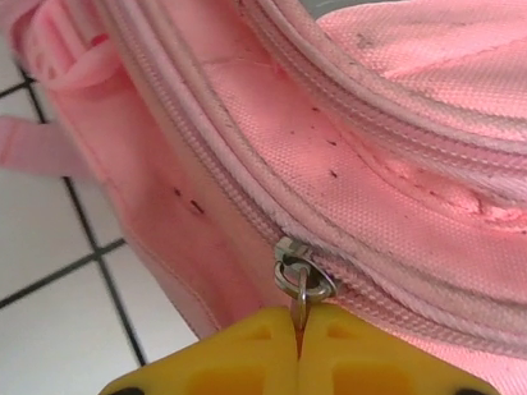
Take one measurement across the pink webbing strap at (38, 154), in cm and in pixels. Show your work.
Real size ≈ 2.6 cm
Opposite edges: (35, 174), (44, 124)
Apparent size = √((44 − 35)² + (174 − 124)²) = 51 px
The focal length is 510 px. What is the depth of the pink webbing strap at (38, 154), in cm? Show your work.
Depth = focal length × real size / apparent size = 510 × 2.6 / 51 = 26.0 cm
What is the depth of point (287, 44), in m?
0.096
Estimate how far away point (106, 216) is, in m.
0.238
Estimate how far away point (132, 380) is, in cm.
6.7
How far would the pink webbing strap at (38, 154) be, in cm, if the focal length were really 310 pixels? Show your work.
Depth = focal length × real size / apparent size = 310 × 2.6 / 51 = 15.8 cm
